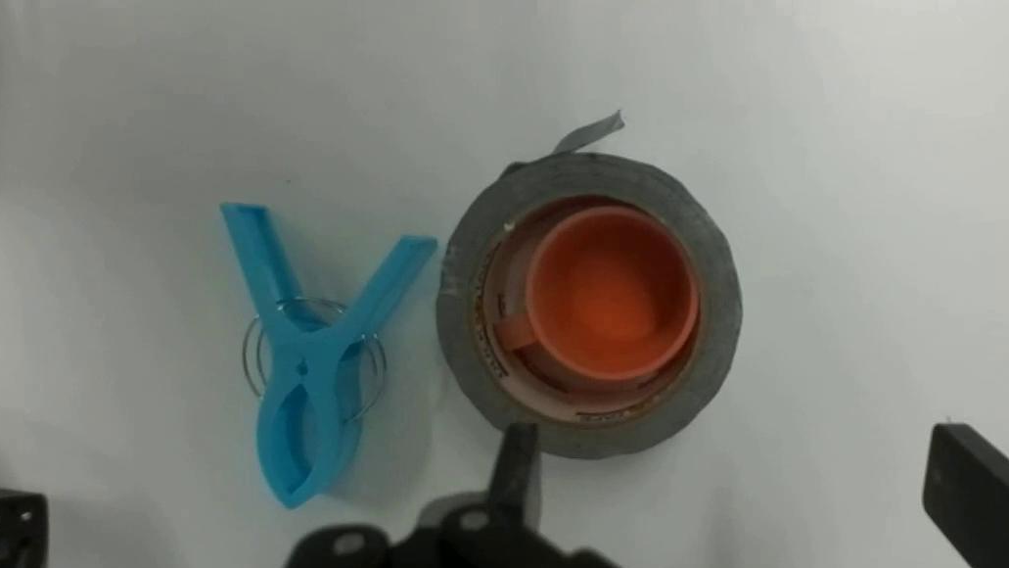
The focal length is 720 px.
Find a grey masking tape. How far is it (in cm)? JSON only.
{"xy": [569, 177], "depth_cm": 22.4}
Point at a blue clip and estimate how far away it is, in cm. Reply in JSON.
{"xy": [311, 385], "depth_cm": 27.9}
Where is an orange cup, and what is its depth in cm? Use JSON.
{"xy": [608, 314], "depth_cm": 27.3}
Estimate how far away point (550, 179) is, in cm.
22.7
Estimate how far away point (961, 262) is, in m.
0.265
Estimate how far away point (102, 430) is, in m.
0.317
